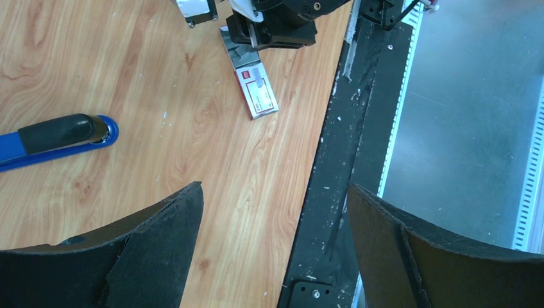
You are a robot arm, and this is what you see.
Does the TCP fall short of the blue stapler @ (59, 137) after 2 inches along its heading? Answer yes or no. yes
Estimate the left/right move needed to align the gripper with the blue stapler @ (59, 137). 0.204 meters to the left
